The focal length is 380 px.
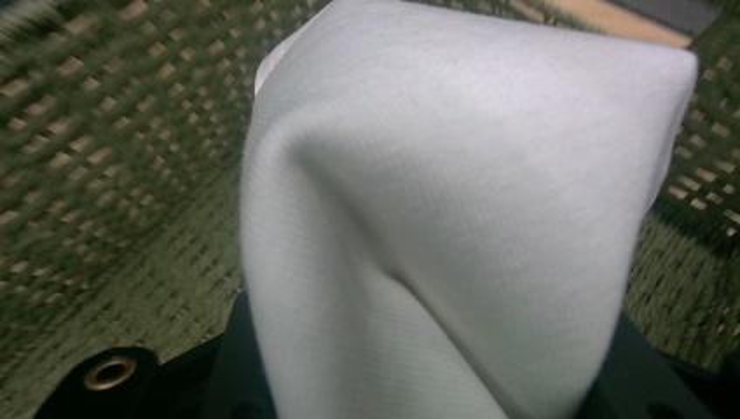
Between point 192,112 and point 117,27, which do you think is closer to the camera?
point 117,27

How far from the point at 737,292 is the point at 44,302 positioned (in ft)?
1.047

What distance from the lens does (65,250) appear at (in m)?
0.164

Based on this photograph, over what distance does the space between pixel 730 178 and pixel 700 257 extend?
0.144ft

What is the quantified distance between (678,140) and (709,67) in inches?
1.57

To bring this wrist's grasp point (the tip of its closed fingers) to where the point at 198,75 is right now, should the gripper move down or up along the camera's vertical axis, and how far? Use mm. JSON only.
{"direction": "up", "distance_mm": 69}

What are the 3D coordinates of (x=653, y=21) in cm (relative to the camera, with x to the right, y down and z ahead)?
(20.8, -13.7, 27.4)

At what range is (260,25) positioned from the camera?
183mm

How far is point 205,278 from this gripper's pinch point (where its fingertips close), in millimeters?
127

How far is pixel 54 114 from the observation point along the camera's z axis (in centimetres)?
13.0

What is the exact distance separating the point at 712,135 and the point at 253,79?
22.2 cm

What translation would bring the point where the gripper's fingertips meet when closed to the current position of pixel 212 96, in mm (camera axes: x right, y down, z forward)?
(-85, -63, 71)

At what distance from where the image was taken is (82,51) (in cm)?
12.6

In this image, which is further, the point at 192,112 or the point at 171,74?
the point at 192,112

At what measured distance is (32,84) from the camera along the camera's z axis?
0.120 m

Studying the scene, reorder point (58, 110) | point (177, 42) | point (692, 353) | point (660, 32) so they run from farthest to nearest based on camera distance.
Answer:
point (660, 32), point (692, 353), point (177, 42), point (58, 110)

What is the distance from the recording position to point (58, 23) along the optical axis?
0.117 metres

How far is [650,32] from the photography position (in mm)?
270

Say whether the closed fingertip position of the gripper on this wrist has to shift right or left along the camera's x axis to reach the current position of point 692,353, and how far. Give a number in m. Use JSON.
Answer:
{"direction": "right", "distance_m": 0.142}

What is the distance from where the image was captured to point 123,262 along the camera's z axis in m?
0.196

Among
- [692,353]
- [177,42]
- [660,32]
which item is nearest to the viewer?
[177,42]

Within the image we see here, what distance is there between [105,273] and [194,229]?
48 mm

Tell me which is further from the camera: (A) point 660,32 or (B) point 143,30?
(A) point 660,32

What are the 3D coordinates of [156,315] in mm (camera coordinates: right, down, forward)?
(-105, 52, 187)

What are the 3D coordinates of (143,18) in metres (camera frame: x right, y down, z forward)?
(-0.082, -0.070, 0.137)

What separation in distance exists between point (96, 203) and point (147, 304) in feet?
0.186

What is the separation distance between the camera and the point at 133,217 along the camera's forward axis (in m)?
0.185
